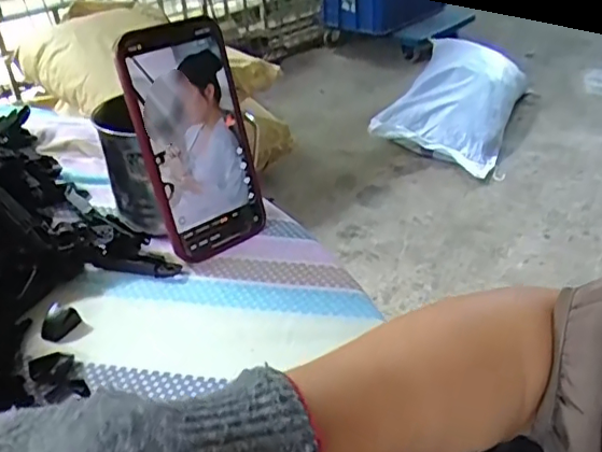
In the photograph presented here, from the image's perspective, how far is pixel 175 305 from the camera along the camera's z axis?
0.40 m

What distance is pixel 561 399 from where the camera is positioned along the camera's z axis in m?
0.28

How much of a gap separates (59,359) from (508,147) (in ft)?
8.72

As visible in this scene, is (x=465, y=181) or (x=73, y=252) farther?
(x=465, y=181)

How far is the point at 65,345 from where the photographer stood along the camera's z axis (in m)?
0.38

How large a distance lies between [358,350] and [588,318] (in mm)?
113

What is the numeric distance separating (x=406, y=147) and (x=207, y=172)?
77.54 inches

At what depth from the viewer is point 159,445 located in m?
0.18

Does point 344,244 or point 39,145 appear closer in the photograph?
point 39,145

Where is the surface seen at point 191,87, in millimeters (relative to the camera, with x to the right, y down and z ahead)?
(-75, -94, 411)

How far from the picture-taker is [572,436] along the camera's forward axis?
0.28m

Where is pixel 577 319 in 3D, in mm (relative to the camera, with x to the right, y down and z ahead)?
(131, 44, 287)

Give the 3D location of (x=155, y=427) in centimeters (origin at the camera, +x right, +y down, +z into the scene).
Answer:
(-4.4, 6.1, 18.3)

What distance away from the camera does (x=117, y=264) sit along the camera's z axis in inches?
16.87

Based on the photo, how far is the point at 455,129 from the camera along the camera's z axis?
2.16m

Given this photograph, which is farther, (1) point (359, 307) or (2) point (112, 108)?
(2) point (112, 108)

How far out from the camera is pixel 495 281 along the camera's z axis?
167.3 centimetres

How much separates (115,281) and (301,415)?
0.820ft

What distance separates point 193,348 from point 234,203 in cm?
12.3

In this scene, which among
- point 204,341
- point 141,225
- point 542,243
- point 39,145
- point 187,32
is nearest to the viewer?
point 204,341

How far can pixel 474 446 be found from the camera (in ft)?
0.93

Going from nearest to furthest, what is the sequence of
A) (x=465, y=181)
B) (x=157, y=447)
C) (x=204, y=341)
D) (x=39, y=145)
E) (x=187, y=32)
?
(x=157, y=447) → (x=204, y=341) → (x=187, y=32) → (x=39, y=145) → (x=465, y=181)

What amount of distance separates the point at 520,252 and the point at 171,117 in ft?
5.09
